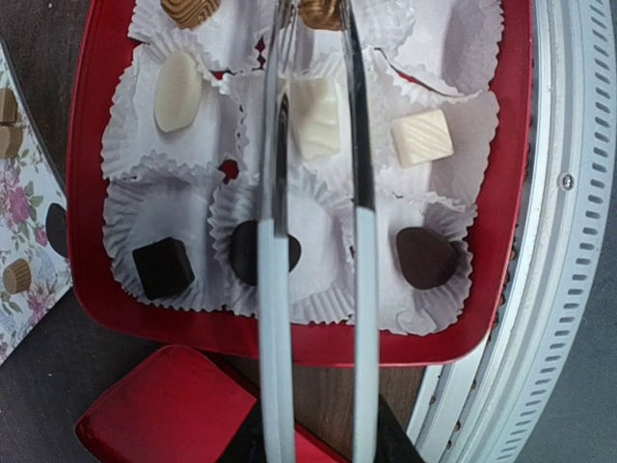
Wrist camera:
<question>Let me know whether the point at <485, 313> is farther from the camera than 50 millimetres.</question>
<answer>yes</answer>
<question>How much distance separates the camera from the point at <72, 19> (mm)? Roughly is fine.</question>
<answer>134 millimetres</answer>
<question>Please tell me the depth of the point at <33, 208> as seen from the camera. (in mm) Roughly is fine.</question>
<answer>158 millimetres</answer>
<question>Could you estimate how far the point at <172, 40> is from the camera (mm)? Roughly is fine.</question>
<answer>124 millimetres</answer>
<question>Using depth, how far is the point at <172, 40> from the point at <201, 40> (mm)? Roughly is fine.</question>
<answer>16 millimetres</answer>
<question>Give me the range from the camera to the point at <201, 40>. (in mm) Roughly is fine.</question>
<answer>125 millimetres</answer>
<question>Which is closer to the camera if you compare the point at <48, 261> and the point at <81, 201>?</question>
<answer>the point at <81, 201></answer>
